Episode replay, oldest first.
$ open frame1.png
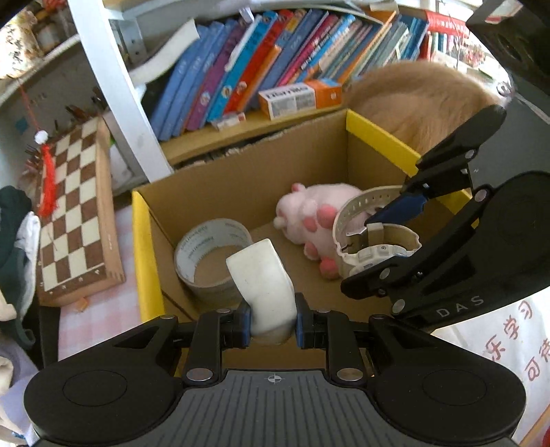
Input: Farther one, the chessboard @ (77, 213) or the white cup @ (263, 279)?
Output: It's the chessboard.
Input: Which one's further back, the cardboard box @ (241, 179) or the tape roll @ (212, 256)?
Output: I think the tape roll.
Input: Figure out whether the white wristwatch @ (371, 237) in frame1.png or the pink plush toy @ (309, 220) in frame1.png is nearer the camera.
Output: The white wristwatch is the nearer one.
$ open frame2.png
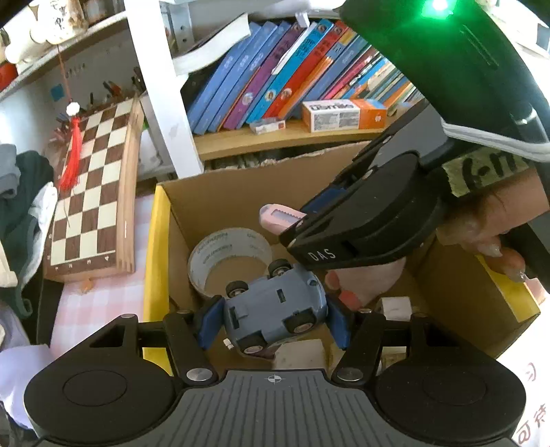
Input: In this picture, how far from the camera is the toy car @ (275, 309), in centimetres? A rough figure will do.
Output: About 12 centimetres.
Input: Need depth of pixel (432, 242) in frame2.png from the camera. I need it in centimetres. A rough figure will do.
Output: Around 21 centimetres.
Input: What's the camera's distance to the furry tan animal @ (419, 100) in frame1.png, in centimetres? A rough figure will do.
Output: Somewhere near 23 centimetres.
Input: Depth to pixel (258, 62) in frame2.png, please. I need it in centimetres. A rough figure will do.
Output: Depth: 34 centimetres.
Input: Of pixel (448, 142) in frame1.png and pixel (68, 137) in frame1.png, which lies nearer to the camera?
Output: Pixel (448, 142) in frame1.png sits closer.
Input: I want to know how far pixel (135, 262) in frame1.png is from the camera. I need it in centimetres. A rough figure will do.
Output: It's about 15 centimetres away.
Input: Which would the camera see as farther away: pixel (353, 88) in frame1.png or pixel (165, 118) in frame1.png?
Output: Pixel (165, 118) in frame1.png is farther.
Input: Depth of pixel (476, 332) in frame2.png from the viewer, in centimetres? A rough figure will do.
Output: Roughly 16 centimetres from the viewpoint.
